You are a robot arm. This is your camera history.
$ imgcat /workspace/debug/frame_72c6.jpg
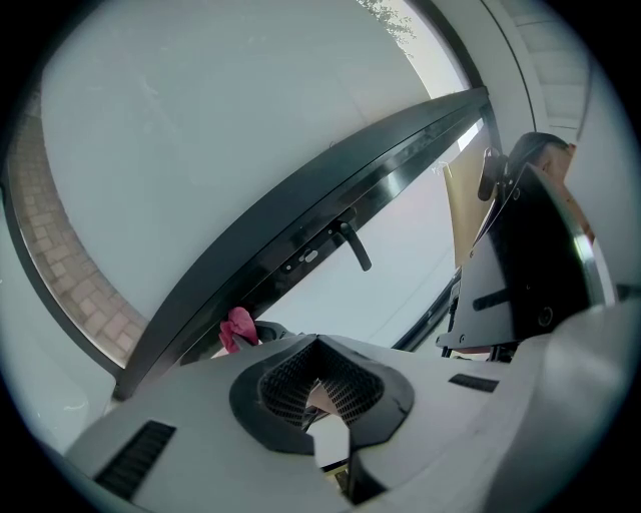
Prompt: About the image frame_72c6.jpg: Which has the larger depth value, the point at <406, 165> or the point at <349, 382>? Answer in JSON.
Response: {"estimate": "point at <406, 165>"}

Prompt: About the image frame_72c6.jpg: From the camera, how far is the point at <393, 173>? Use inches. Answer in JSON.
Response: {"estimate_in": 12.7}

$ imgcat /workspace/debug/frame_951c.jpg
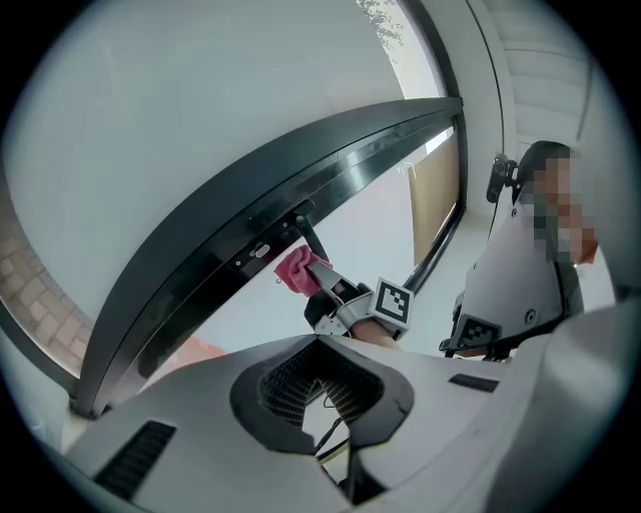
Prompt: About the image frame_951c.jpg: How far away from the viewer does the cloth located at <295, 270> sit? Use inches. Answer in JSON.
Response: {"estimate_in": 11.2}

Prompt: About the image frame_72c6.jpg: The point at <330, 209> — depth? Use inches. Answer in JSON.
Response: {"estimate_in": 11.1}

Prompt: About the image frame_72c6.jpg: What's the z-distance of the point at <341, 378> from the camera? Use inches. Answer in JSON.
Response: {"estimate_in": 2.8}

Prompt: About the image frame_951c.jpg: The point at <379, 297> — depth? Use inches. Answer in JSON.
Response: {"estimate_in": 8.1}

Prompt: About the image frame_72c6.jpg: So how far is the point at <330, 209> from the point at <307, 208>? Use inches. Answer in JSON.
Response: {"estimate_in": 1.8}

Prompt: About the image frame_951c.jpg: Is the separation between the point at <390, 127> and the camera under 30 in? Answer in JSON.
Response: {"estimate": true}

